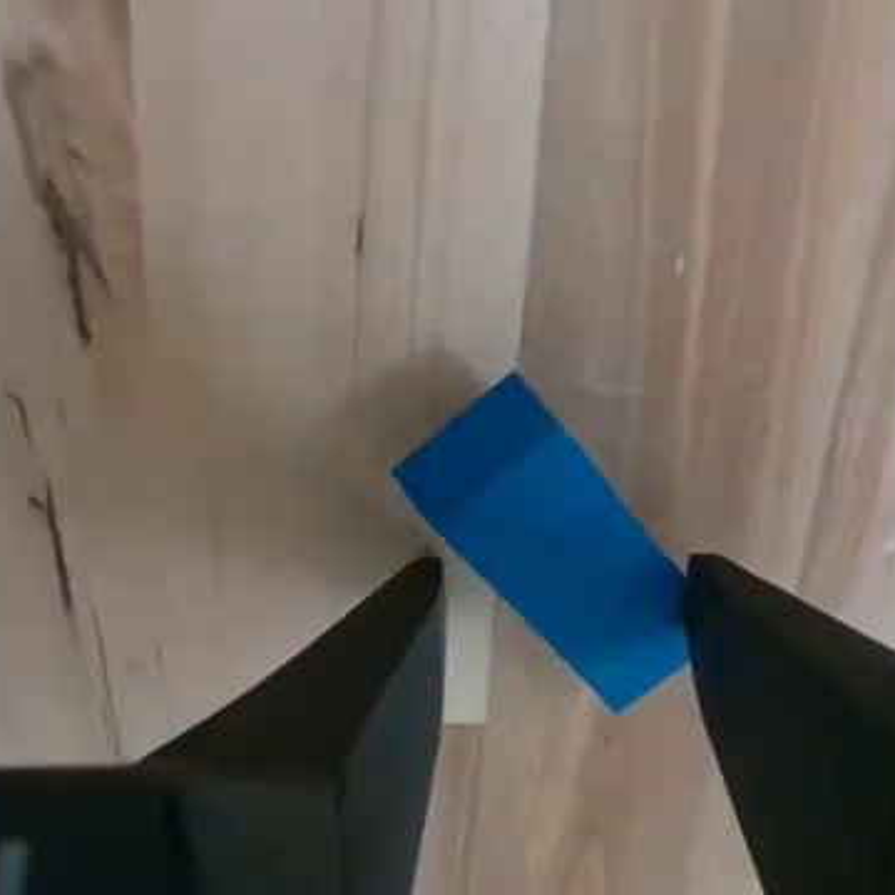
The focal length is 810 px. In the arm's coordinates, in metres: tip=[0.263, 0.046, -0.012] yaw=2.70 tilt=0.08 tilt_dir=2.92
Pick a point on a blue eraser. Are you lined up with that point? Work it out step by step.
Blue eraser: at (510, 488)
Where the gripper would land: (576, 583)
Offset right in the picture ~ -0.010 m
Offset up in the picture ~ 0.019 m
Picture right, in the arm's axes = (cos(yaw), sin(yaw)) = (cos(2.70), sin(2.70)) = (-0.904, 0.427)
Picture up, in the arm's axes = (-sin(yaw), cos(yaw)) = (-0.427, -0.904)
Move = offset right * picture right + offset up * picture up = -0.010 * (-0.904, 0.427) + 0.019 * (-0.427, -0.904) = (0.001, -0.021) m
Goal = tip + move = (0.263, 0.046) + (0.001, -0.021) = (0.264, 0.025) m
Distance to move = sqrt(0.001**2 + (-0.021)**2) = 0.021 m
Lined up (within 0.02 m)? 0.021 >= 0.02, so no
